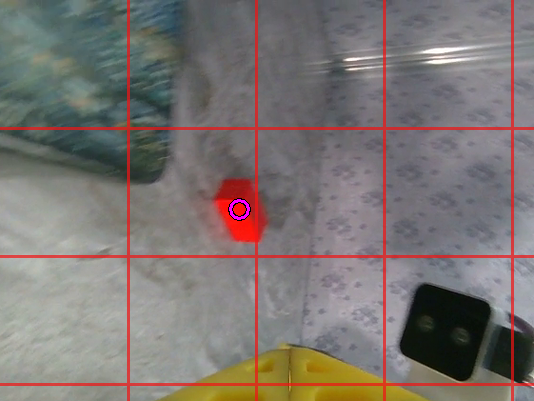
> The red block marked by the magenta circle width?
Probably around 40 millimeters.
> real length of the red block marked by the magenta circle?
Roughly 68 millimeters at its longest.
